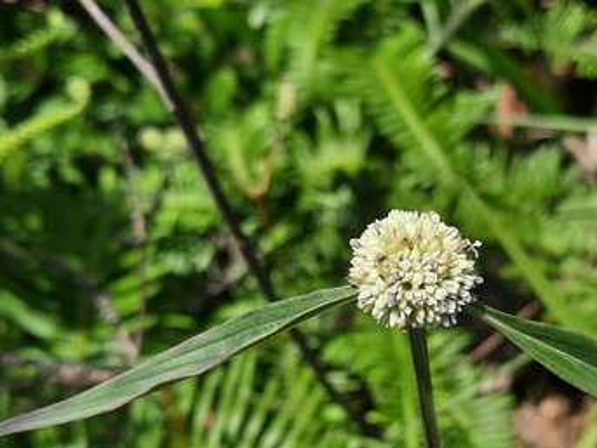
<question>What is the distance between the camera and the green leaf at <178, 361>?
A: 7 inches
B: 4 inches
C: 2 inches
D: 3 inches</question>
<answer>A: 7 inches</answer>
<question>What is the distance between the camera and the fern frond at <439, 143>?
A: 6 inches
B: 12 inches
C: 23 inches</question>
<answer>B: 12 inches</answer>
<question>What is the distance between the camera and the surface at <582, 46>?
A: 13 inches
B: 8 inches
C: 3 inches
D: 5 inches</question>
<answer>A: 13 inches</answer>
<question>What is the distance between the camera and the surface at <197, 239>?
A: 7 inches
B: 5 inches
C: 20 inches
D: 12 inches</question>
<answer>D: 12 inches</answer>
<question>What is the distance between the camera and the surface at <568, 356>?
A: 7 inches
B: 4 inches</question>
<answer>A: 7 inches</answer>
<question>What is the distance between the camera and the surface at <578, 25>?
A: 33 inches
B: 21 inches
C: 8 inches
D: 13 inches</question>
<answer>D: 13 inches</answer>
